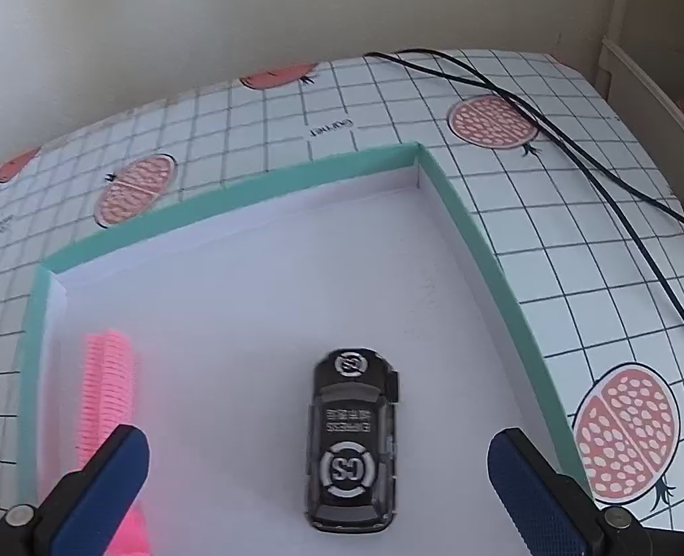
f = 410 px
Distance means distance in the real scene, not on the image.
### Say how far the point at (555, 237) is from the point at (167, 261).
21.8cm

### which of the point at (623, 310) and the point at (381, 73) does the camera see from farther away
the point at (381, 73)

### Depth to the point at (419, 233), please.
21.1cm

### From where this photo was taken, how far away is the point at (332, 395)?
14.5cm

### Please report the distance between the lens and the point at (555, 237).
20.7cm

